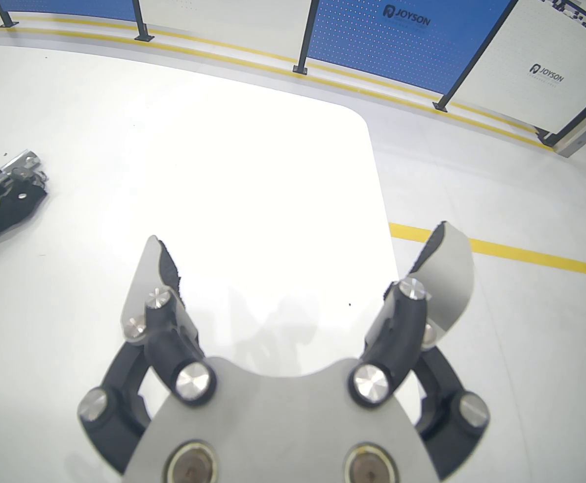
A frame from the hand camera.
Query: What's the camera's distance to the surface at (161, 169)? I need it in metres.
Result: It's roughly 0.260 m from the lens.
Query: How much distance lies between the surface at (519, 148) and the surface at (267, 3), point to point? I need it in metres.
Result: About 2.449 m, straight-line.
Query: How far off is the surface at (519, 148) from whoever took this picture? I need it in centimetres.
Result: The camera is 197.9 cm from the surface at (519, 148).
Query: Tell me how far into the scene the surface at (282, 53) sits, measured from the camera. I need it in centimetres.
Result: That's 188.7 cm.
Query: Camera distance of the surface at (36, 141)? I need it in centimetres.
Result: It's about 24.3 cm away.
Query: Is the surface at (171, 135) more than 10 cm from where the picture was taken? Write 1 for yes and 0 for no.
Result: 1
